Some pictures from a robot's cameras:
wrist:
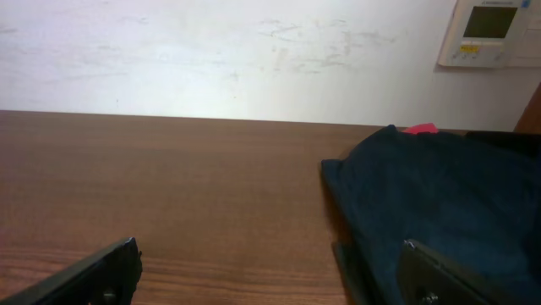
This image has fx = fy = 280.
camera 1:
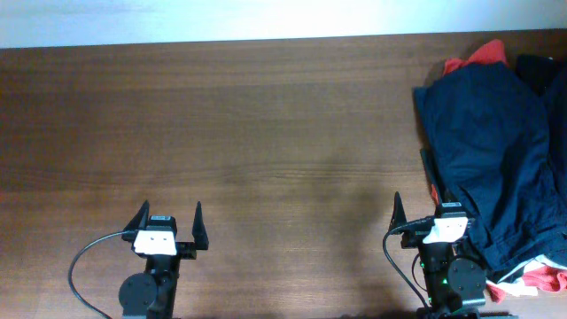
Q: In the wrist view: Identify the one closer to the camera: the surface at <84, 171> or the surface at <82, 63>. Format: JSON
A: {"estimate": "surface at <84, 171>"}
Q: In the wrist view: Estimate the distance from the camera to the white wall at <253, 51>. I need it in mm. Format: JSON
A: {"estimate_mm": 562}
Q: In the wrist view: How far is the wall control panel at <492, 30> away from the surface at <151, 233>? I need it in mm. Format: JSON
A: {"estimate_mm": 692}
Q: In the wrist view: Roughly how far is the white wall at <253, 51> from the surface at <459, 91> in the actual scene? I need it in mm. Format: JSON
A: {"estimate_mm": 459}
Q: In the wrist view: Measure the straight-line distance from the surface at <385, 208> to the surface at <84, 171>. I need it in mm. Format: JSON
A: {"estimate_mm": 448}
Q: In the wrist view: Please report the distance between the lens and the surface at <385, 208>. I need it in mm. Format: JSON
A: {"estimate_mm": 342}
